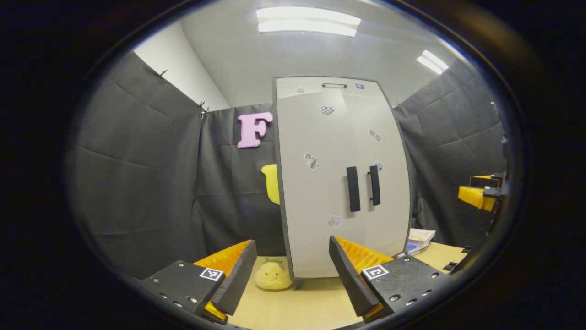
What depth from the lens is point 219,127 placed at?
106.6 cm

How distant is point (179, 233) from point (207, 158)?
0.67 meters

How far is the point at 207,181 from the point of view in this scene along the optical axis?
975 millimetres

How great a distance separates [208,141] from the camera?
1030 millimetres

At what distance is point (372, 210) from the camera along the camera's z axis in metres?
0.48

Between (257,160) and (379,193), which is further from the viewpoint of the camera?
(257,160)

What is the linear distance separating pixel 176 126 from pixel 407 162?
1412 millimetres

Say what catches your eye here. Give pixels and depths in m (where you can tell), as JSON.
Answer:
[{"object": "black vertical bar handle", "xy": [352, 189], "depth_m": 0.460}, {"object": "light wooden tabletop", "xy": [293, 307]}]

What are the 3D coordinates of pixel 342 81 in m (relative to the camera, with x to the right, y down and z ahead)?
(0.246, -0.470, 0.563)

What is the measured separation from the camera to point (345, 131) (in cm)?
52.6

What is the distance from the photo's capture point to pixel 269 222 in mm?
962

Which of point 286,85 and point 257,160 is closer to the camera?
point 286,85

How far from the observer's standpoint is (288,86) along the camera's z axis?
22.16 inches

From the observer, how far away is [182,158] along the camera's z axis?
33.04 inches

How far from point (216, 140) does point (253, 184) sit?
500 mm

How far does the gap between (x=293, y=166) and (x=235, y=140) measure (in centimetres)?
72.8

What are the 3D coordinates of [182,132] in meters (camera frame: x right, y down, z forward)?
(-0.820, -0.299, 0.856)

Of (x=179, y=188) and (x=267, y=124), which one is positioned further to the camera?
(x=267, y=124)
